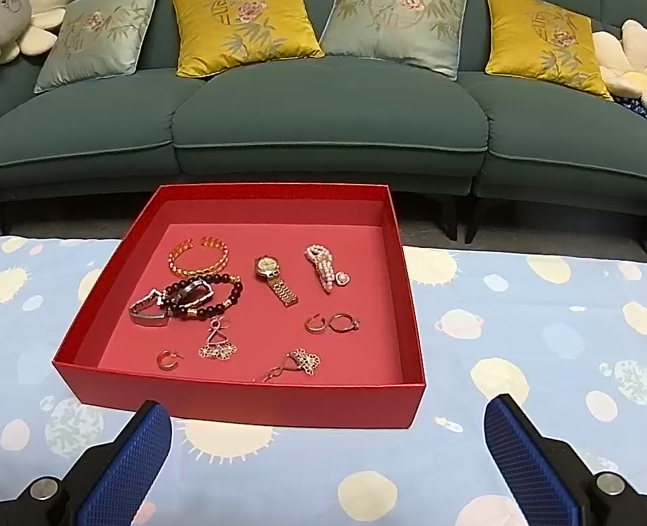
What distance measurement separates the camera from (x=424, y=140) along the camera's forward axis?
0.839m

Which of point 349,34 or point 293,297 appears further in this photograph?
point 349,34

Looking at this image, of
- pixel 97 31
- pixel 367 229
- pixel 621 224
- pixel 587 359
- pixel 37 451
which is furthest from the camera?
pixel 621 224

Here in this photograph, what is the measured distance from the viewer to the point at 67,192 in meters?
0.958

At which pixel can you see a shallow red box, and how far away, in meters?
(230, 401), 0.235 meters

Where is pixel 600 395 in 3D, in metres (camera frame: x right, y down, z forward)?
(0.221, 0.103, 0.263)

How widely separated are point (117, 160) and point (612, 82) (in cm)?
144.7

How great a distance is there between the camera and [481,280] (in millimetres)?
369

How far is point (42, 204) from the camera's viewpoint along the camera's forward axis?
1262 millimetres

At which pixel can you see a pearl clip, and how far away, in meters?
[324,265], 0.360 meters

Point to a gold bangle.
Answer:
(198,254)

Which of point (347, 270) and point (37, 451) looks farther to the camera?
point (347, 270)

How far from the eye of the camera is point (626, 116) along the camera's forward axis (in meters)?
0.896

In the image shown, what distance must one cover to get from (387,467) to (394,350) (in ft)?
0.316

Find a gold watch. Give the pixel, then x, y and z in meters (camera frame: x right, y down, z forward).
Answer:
(275, 278), at (-0.042, 0.013, 0.361)

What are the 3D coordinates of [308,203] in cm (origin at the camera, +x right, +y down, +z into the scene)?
(-1.6, -6.1, 42.0)

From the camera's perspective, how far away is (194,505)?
0.679 ft

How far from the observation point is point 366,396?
227 mm

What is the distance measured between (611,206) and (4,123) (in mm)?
1708

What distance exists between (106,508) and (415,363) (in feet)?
0.683

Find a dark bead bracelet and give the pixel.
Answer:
(207, 298)

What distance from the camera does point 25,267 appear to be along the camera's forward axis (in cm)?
38.2
